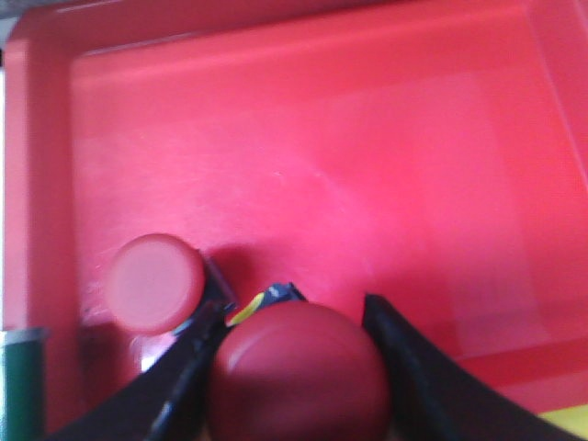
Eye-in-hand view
The distance between the lens and the spot at (68, 149) is 26.9 centimeters.
As far as I can tell, the spot at (282, 373) is 8.6 centimeters from the camera.
The z-distance from the camera to the spot at (548, 298) is 23.6 centimeters.
Between the red tray at (386, 165) and the spot at (68, 149), the distance is 18.6 centimeters.
Along the camera's viewing axis, the red tray at (386, 165) is 26.0 centimeters out.
The spot at (265, 396) appears at a camera distance of 8.5 centimeters.
Looking through the camera, the spot at (537, 215) is about 24.7 centimeters away.
